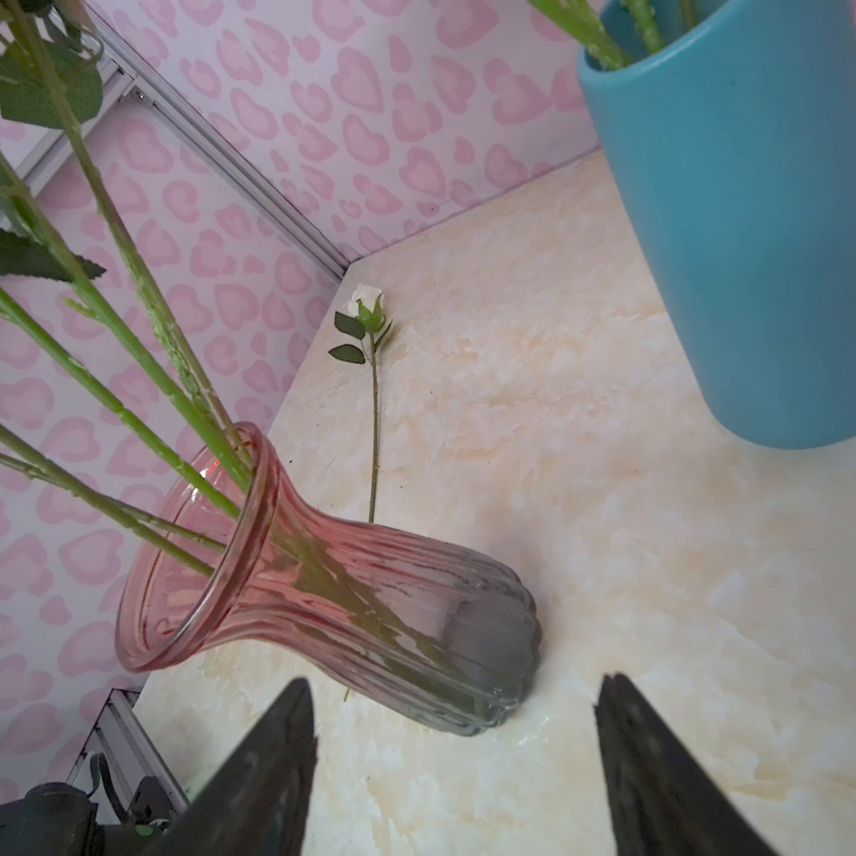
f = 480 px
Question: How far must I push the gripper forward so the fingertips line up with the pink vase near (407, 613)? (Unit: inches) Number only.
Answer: 4.7

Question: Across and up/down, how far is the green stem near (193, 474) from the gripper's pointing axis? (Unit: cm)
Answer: left by 11.4, then down by 2.6

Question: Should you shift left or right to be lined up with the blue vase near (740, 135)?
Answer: right

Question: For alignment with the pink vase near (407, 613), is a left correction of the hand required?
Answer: yes

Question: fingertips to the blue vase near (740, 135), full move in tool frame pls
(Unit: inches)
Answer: right by 3.5, then up by 3.8, then forward by 4.1

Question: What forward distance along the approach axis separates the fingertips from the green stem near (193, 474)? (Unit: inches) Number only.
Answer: 4.9

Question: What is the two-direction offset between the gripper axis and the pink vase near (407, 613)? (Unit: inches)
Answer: left by 0.8, then down by 4.1

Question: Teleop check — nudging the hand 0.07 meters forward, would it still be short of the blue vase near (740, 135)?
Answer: yes

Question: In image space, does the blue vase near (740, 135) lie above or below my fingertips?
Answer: above

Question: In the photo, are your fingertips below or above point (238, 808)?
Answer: above

